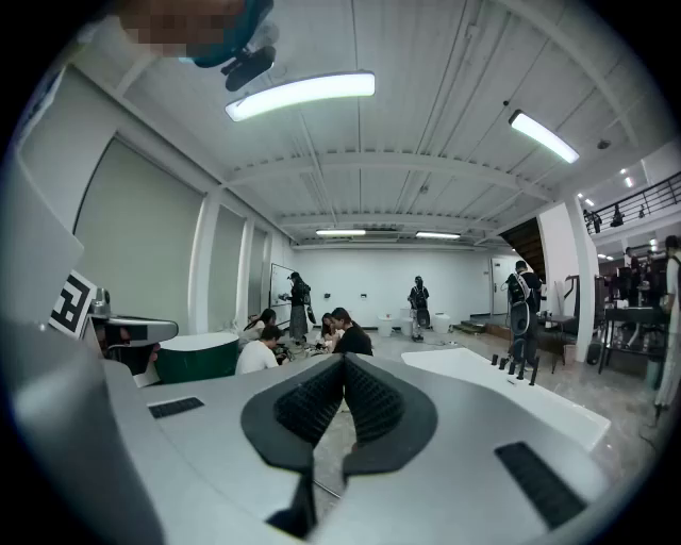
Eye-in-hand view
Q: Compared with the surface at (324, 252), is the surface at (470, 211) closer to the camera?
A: Yes.
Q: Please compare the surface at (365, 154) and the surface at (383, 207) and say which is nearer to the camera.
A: The surface at (365, 154).
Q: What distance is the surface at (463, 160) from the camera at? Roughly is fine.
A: Approximately 1.6 m.
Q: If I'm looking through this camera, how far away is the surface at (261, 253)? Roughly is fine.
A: Approximately 3.6 m.
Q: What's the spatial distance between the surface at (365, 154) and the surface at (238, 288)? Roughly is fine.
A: Approximately 3.1 m.
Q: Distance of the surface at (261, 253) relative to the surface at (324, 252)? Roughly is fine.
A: Approximately 2.0 m.
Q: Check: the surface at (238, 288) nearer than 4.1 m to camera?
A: Yes.
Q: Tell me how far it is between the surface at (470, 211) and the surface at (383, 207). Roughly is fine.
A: Approximately 2.0 m.
